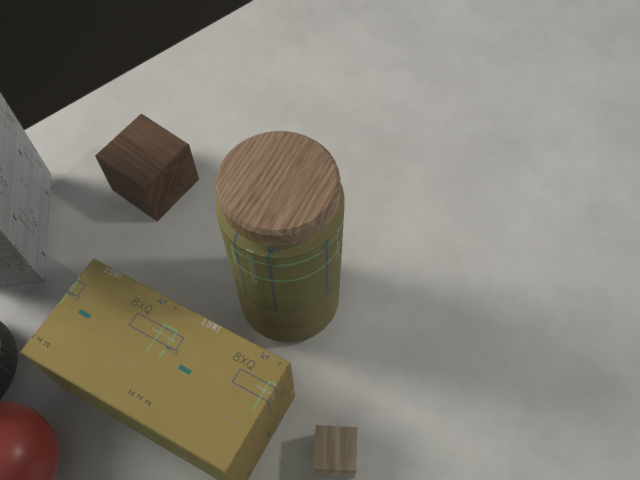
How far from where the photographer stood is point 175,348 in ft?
1.235

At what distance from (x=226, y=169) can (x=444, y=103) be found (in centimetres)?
26.7

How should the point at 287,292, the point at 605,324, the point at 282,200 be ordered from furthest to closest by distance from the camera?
the point at 605,324 > the point at 287,292 > the point at 282,200

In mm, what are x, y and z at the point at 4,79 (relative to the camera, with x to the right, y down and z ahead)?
(-421, -214, 907)

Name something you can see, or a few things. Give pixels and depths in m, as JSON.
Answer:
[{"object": "box", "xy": [164, 371], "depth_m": 0.370}, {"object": "block", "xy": [148, 166], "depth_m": 0.464}]

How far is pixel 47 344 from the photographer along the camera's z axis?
0.378m

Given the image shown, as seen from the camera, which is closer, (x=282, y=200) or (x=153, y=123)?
(x=282, y=200)

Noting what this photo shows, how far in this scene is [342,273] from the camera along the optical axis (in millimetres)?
477

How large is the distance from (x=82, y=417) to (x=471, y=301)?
10.46 inches

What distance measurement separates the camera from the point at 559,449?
42.0 centimetres

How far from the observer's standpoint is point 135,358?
37.4 centimetres

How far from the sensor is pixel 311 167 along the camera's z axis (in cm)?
33.9

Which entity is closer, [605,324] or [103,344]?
[103,344]

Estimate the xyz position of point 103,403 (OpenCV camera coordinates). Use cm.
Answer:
(-11.9, 9.0, 37.3)

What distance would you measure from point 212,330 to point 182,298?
0.094 meters

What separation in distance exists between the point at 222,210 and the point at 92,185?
8.58 inches

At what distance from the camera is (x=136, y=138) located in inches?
18.72

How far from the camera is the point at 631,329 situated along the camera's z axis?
0.457 metres
